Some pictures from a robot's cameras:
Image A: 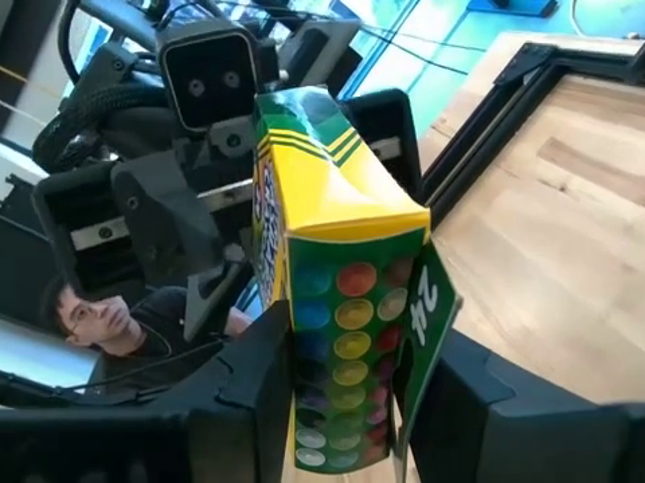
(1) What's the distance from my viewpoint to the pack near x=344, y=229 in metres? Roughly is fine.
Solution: around 0.08 metres
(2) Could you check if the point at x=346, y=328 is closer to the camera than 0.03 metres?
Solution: no
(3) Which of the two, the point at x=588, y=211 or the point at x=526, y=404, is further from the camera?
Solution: the point at x=588, y=211
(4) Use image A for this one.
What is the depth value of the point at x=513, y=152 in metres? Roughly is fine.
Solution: around 0.51 metres
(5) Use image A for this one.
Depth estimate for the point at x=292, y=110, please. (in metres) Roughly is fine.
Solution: around 0.13 metres
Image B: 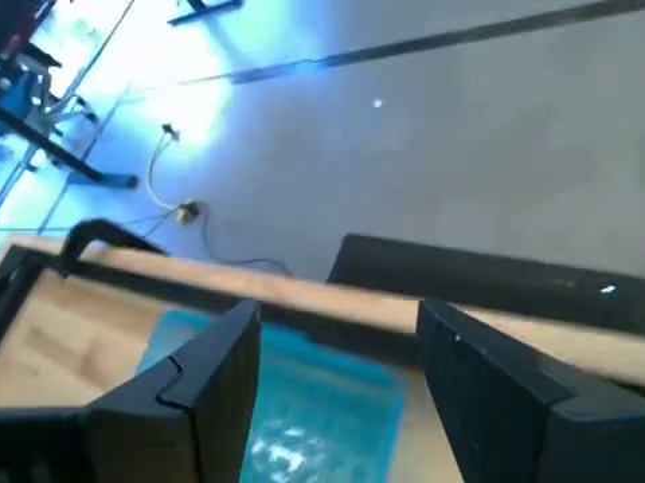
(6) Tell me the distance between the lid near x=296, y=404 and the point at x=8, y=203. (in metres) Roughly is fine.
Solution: around 3.64 metres
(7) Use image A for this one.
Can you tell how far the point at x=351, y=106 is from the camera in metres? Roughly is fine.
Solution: around 0.22 metres
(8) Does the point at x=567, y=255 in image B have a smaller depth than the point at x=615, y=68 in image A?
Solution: no
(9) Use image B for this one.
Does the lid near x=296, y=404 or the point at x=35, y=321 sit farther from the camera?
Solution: the point at x=35, y=321
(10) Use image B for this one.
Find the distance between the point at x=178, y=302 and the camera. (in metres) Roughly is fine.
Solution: around 0.40 metres
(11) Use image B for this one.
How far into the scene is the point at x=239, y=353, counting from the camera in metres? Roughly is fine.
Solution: around 0.08 metres
